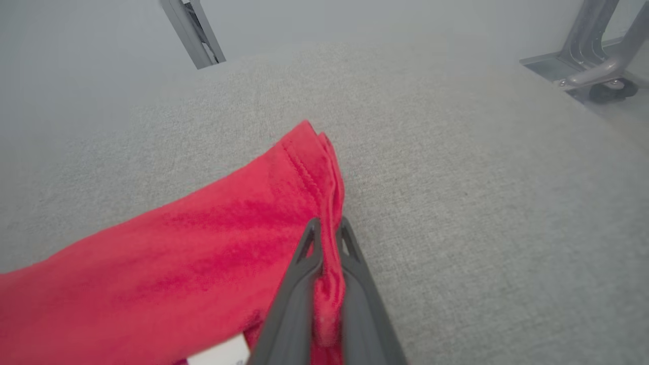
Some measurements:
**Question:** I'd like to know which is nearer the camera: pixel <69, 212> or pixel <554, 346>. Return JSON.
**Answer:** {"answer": "pixel <554, 346>"}

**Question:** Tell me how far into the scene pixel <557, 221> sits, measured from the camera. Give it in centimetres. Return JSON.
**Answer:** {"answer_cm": 12.1}

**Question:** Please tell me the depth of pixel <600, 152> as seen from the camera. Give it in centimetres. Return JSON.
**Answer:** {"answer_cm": 14.2}

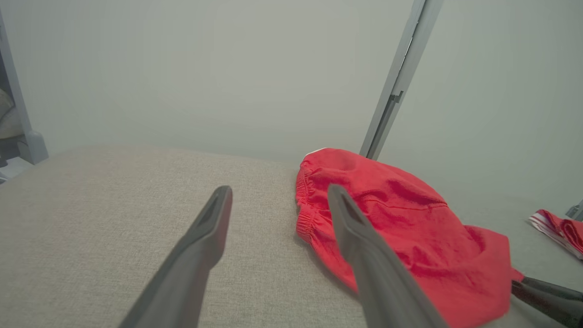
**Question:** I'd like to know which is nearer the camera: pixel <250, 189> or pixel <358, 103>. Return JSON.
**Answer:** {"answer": "pixel <250, 189>"}

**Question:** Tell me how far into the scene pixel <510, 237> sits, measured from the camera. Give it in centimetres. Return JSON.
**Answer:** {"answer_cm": 35.5}

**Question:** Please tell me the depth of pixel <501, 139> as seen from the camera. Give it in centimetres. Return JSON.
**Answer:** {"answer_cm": 78.8}

